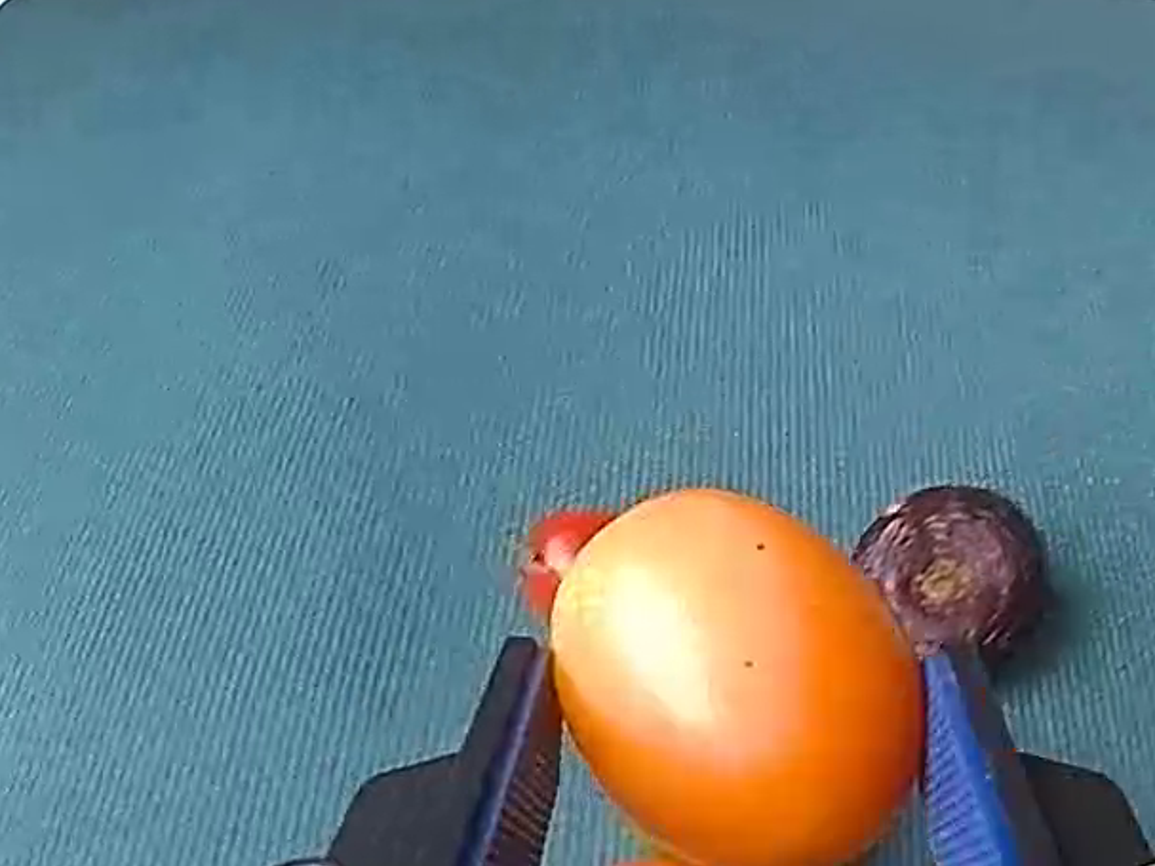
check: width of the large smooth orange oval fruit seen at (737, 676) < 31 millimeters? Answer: No.
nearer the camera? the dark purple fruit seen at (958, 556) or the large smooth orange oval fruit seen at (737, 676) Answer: Between the dark purple fruit seen at (958, 556) and the large smooth orange oval fruit seen at (737, 676), the one more in the foreground is the large smooth orange oval fruit.
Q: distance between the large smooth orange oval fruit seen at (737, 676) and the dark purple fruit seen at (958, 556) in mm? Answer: Straight-line distance, the large smooth orange oval fruit seen at (737, 676) to the dark purple fruit seen at (958, 556): 126 millimeters.
